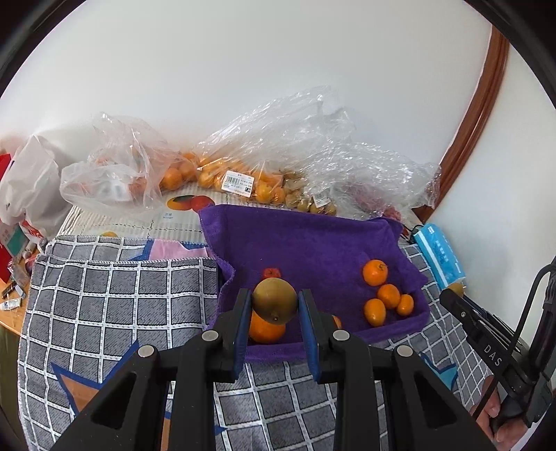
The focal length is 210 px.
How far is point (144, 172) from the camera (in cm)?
21.6
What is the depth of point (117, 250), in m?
0.24
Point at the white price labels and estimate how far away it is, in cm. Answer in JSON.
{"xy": [238, 183], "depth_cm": 36.6}
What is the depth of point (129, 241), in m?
0.25
